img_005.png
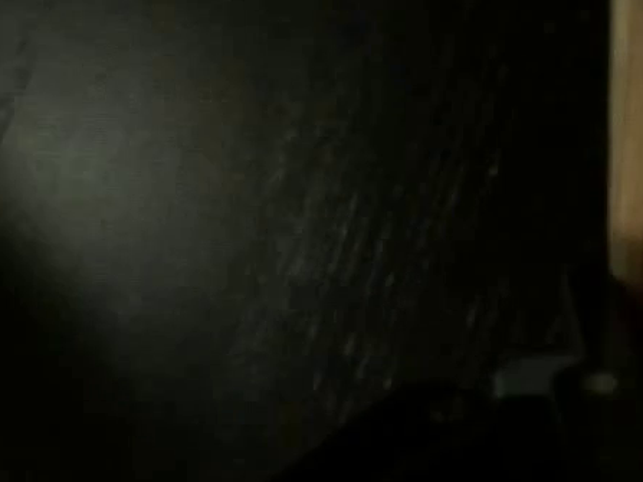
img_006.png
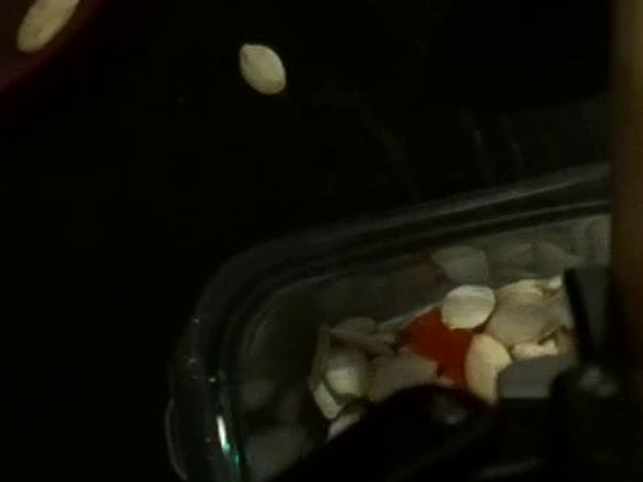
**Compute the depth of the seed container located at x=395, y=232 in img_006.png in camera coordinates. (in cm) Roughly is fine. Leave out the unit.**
25

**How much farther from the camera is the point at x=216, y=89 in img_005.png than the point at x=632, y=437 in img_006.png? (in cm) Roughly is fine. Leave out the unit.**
8

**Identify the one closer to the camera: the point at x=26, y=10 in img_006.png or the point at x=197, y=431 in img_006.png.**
point at x=197, y=431 in img_006.png

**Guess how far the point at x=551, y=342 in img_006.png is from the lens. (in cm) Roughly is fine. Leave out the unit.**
28

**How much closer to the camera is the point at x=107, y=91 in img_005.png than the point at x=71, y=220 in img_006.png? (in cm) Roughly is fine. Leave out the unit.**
16

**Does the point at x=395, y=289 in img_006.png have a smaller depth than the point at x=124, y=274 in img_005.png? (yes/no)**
No.

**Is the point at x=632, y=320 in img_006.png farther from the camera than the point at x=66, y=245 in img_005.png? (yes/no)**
No.

